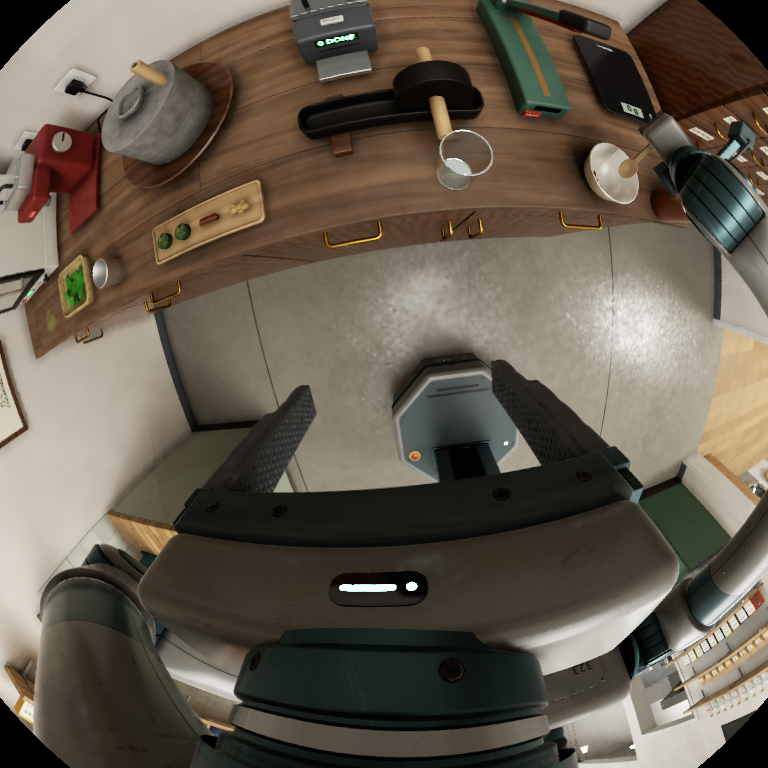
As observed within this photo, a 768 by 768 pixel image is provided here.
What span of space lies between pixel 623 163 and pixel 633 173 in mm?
23

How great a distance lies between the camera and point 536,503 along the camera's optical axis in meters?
0.061

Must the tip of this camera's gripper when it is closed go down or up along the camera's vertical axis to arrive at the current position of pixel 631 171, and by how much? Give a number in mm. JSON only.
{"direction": "up", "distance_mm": 340}

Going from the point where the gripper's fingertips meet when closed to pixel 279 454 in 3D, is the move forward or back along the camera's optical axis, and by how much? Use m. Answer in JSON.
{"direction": "back", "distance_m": 0.060}

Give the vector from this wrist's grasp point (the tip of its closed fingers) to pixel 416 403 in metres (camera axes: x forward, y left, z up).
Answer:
(0.958, -0.116, -0.073)

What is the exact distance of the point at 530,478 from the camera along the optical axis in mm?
69

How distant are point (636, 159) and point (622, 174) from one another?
0.040 metres

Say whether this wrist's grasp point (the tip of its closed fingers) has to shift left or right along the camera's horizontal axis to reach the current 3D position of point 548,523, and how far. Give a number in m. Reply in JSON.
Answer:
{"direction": "right", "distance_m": 0.025}

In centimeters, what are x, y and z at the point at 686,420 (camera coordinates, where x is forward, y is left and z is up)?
(139.0, -224.5, -27.1)

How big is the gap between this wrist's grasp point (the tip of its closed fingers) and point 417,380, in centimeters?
98.8

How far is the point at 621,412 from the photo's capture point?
140.1 cm

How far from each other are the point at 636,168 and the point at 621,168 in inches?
1.07

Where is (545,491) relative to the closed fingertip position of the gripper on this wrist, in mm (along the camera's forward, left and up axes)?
(-145, -28, -24)

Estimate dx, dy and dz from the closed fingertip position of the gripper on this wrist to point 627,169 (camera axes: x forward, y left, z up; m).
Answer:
(0.064, -0.375, 0.344)

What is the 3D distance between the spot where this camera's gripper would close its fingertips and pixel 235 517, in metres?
0.151

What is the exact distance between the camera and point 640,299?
1.162 m

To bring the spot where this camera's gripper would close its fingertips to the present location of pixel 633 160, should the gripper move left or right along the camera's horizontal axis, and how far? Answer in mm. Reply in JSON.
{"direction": "right", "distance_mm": 375}

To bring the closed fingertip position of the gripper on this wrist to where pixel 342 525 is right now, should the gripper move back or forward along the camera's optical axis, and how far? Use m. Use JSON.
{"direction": "back", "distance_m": 0.142}

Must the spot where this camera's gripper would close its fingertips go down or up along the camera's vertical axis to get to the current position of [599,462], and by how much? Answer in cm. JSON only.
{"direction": "down", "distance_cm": 1.9}

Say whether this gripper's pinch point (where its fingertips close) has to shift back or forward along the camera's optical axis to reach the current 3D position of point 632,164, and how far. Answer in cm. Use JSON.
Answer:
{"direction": "forward", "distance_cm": 5.1}
